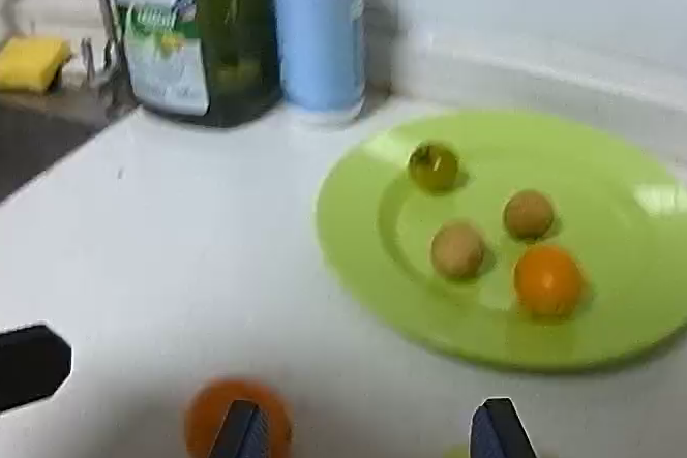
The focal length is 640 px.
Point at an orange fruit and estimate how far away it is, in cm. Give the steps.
Pixel: (546, 273)
Opposite edges: (548, 244), (548, 317)
Size in the image = 317 - 244 = 73 px
Real size ≈ 3.4 cm
Distance from the camera = focal length · real size / size in the image = 640 · 3.4 / 73 = 29.8 cm
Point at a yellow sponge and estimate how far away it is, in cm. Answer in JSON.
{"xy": [24, 67], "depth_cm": 57.1}
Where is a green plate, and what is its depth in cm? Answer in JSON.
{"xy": [638, 236], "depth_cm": 34.0}
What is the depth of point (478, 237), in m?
0.313
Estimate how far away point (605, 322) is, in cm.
28.6
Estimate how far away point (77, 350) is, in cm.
29.3
